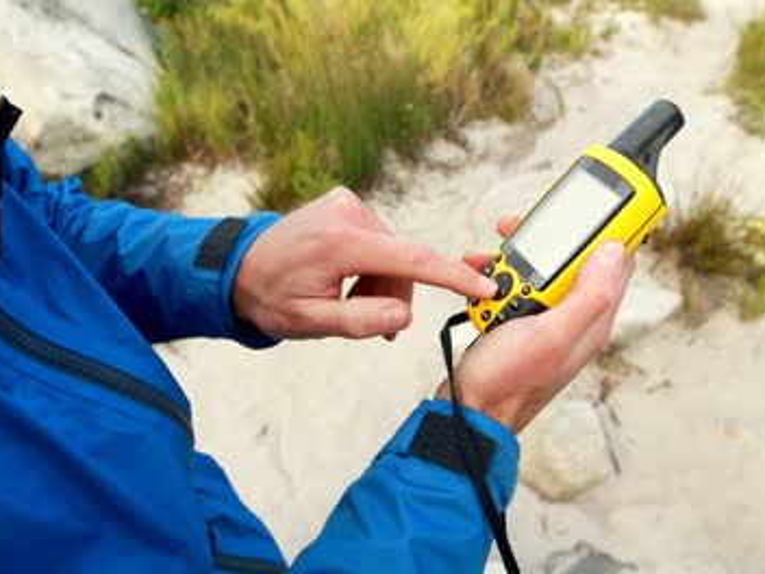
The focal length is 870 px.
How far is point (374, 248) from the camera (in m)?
0.519
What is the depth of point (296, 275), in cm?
53.0
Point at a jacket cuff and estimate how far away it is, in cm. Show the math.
Location: (229, 281)
Opposite edges: (240, 342), (253, 214)
Span in pixels = sqrt((253 - 240)^2 + (342 - 214)^2) = 129 px
True span: about 8.5 cm
Distance = focal length * true span / span in pixels = 870 * 8.5 / 129 = 57.3 cm
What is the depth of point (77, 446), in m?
0.403
